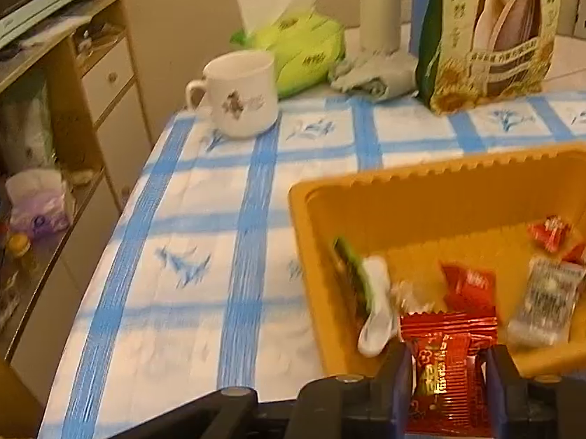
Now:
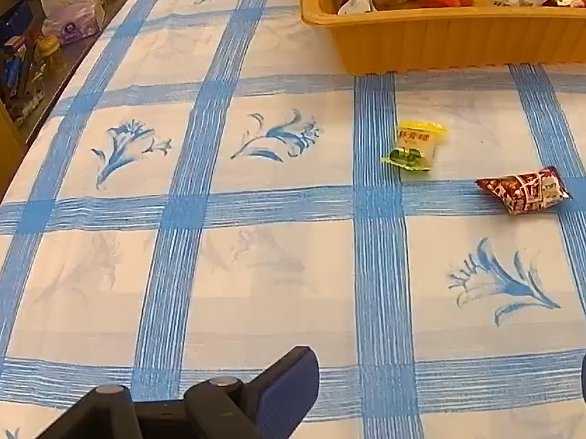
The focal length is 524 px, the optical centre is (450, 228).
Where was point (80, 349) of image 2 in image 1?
out of view
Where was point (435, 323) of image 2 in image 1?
out of view
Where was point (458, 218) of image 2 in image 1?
out of view
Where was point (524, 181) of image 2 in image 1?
out of view
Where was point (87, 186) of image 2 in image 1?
out of view
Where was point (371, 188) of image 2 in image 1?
out of view
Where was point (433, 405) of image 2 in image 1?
out of view
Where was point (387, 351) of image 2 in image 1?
out of view
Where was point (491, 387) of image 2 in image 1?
out of view
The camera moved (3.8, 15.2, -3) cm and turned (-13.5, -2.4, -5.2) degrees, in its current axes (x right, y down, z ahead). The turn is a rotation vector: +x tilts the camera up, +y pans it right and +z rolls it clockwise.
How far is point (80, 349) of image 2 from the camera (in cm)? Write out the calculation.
Same point in image 1: out of view, so can't triangulate
Depth by eye ≈ 22.3 cm
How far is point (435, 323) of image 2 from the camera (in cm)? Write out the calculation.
Same point in image 1: out of view, so can't triangulate
Depth by eye ≈ 25.8 cm
